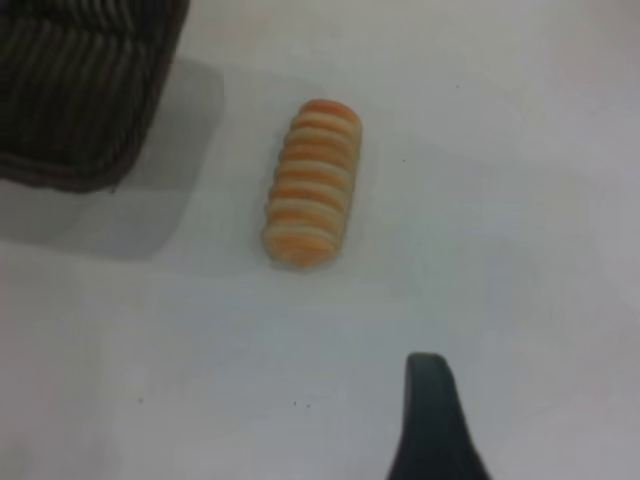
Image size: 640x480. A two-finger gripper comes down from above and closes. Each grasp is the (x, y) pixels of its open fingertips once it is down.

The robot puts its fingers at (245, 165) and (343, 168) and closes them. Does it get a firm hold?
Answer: No

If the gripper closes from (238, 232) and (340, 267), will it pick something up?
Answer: No

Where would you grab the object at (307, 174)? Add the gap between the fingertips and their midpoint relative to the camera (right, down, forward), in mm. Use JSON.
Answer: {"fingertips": [[262, 176], [365, 195]], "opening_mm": 86, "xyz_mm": [0, -48, 497]}

